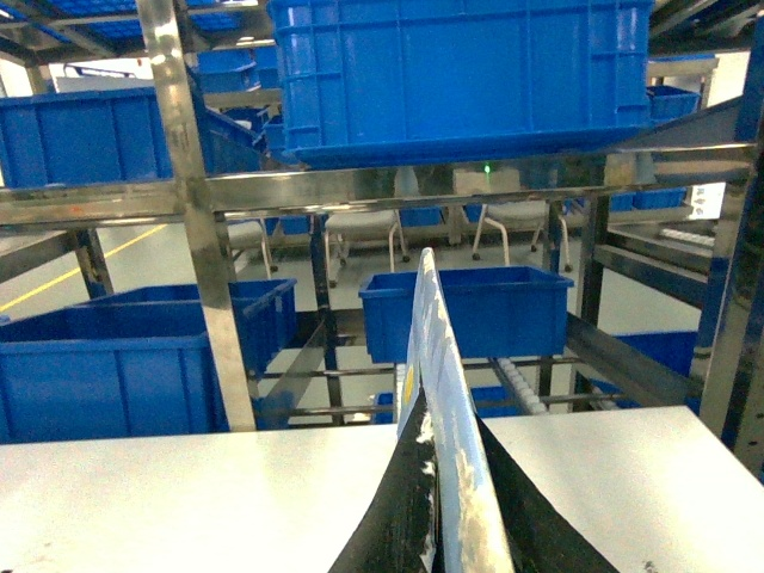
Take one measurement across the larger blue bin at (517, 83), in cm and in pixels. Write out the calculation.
Real span ≈ 39.6 cm
Edge pixels: (282, 83), (645, 83)
Apparent span = 645 - 282 = 363 px
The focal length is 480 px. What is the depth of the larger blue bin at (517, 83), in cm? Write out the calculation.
Distance from the camera = focal length × real span / apparent span = 480 × 39.6 / 363 = 52.4 cm
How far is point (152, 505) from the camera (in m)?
0.558
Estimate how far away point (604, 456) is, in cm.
58.1
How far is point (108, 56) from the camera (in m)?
1.101
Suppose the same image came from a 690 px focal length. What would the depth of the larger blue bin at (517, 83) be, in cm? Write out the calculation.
Distance from the camera = focal length × real span / apparent span = 690 × 39.6 / 363 = 75.3 cm
